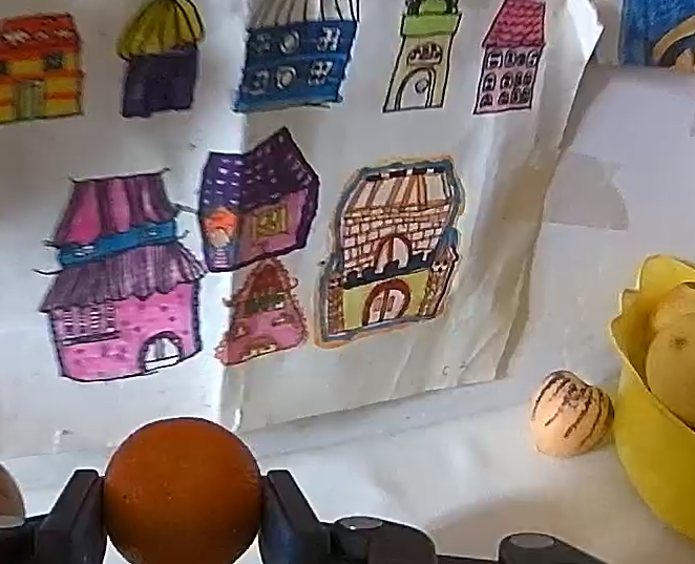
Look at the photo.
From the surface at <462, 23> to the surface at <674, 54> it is 15.8 cm.
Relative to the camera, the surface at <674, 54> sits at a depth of 42.9 cm.
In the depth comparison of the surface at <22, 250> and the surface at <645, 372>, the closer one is the surface at <22, 250>.
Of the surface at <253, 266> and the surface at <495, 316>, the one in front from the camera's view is the surface at <253, 266>.
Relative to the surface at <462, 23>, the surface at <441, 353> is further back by 10.9 cm.
